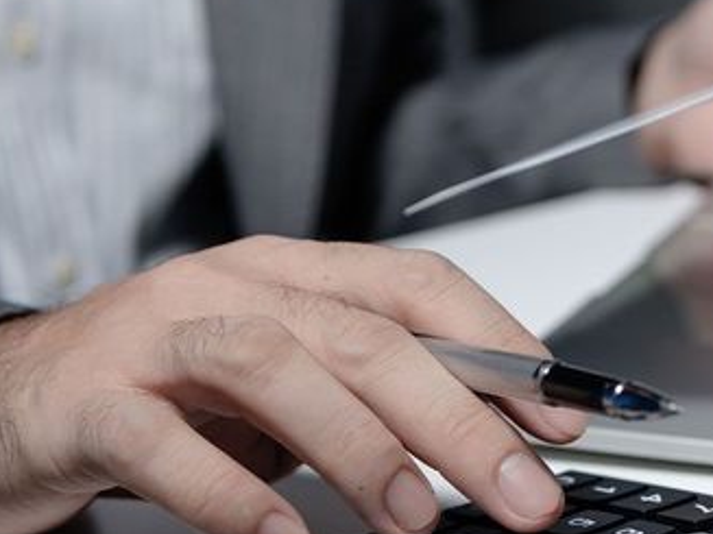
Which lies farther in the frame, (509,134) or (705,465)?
(509,134)

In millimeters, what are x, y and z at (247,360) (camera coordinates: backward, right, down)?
(-420, -26, 23)

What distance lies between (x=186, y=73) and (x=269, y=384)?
62 cm

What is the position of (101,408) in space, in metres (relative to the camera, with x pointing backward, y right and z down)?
(-0.43, -0.06, 0.03)

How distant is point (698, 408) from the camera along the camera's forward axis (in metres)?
0.54

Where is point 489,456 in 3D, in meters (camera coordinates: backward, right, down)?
(-0.40, 0.03, 0.04)

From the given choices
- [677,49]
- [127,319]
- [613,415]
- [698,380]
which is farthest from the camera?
[677,49]

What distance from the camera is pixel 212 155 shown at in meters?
1.04

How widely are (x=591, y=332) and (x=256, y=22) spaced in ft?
1.41

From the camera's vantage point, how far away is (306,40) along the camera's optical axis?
102 cm

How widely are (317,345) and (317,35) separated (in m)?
0.61

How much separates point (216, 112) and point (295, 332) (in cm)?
60

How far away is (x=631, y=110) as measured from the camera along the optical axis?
1.01 metres

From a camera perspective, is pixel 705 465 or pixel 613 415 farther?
pixel 705 465

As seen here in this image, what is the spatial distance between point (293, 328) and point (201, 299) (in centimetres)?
3

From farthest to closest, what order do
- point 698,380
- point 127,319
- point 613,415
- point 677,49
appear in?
1. point 677,49
2. point 698,380
3. point 127,319
4. point 613,415

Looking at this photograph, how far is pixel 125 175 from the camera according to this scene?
1001mm

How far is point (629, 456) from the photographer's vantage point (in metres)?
0.53

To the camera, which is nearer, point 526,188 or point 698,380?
point 698,380

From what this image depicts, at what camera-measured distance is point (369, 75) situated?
1.17m

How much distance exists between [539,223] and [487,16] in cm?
128

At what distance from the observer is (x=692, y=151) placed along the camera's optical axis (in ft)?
3.07

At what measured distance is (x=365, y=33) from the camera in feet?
3.72
